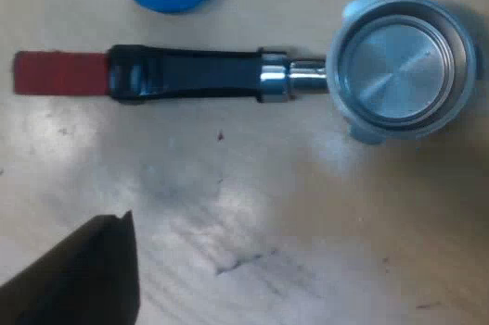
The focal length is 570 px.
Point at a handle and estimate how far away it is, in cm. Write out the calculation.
Location: (145, 72)
Opposite edges: (109, 73), (260, 73)
Size in pixels = 260 - 109 = 151 px
Physical size ≈ 6.7 cm
Distance from the camera = focal length * physical size / size in pixels = 570 * 6.7 / 151 = 25.3 cm
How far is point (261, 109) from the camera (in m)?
0.27
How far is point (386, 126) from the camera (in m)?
0.23
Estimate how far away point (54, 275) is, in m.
0.08
